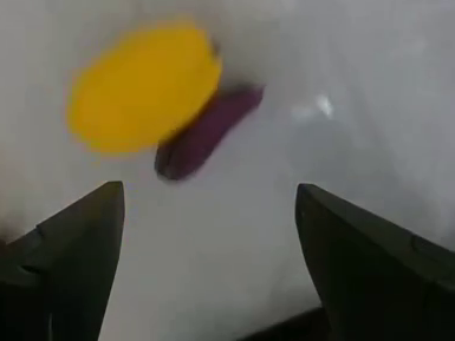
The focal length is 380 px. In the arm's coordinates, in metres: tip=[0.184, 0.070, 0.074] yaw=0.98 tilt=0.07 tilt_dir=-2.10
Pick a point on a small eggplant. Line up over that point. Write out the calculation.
Small eggplant: pixel (207, 131)
Spot straight below the gripper: (212, 126)
Error right in the picture ~ -0.002 m
Error up in the picture ~ -0.003 m
Picture right, in the arm's axes = (cos(yaw), sin(yaw)) = (cos(0.98), sin(0.98)) = (0.557, 0.830)
Picture up, in the arm's axes = (-sin(yaw), cos(yaw)) = (-0.830, 0.557)
Move = error right * picture right + error up * picture up = -0.002 * (0.557, 0.830) + (-0.003) * (-0.830, 0.557) = (0.001, -0.003) m
New position = tip + move = (0.184, 0.070) + (0.001, -0.003) = (0.185, 0.067) m
Distance to move = sqrt(0.001**2 + (-0.003)**2) = 0.003 m
Already lined up (within 0.02 m)? 0.003 < 0.02, so yes
